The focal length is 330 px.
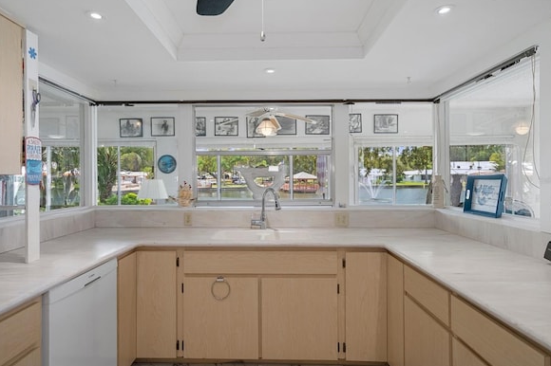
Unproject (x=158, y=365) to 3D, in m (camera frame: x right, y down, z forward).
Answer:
(-0.80, 1.25, 2.25)

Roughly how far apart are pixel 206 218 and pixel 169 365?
43.2 inches

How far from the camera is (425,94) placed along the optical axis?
2.85m

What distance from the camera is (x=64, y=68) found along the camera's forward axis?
2298 mm

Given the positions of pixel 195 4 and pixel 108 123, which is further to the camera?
pixel 108 123

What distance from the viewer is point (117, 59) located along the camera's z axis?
2122mm

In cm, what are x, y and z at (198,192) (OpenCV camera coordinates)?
(-70, 9, 299)

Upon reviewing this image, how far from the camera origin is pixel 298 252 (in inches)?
86.2

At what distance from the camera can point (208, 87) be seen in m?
2.75

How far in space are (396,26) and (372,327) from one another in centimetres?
181

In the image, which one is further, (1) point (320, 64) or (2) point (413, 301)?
(1) point (320, 64)

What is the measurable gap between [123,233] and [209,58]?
1.46 m

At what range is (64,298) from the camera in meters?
1.44

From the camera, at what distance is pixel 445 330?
1493 millimetres

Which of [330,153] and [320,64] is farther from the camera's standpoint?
[330,153]

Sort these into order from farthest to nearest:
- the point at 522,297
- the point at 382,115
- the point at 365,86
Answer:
the point at 382,115 > the point at 365,86 > the point at 522,297

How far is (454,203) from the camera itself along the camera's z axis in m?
2.72

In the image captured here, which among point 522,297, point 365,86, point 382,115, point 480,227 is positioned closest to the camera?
point 522,297

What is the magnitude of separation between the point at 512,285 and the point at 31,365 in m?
1.89

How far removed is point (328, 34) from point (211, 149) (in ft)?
4.84

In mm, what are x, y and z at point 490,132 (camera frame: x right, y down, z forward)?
(1459, -346, 2286)

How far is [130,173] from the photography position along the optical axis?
3.13 meters

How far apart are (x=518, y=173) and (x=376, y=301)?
1177 mm
